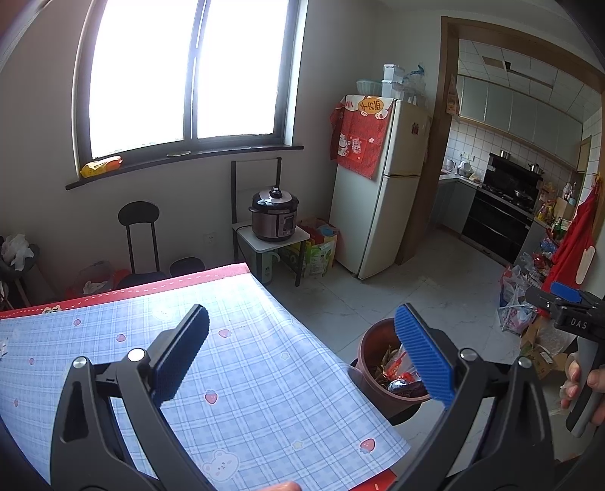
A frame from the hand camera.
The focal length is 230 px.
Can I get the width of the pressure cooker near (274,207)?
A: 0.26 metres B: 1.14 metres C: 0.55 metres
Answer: A
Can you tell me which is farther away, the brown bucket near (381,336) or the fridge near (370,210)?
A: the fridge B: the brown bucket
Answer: A
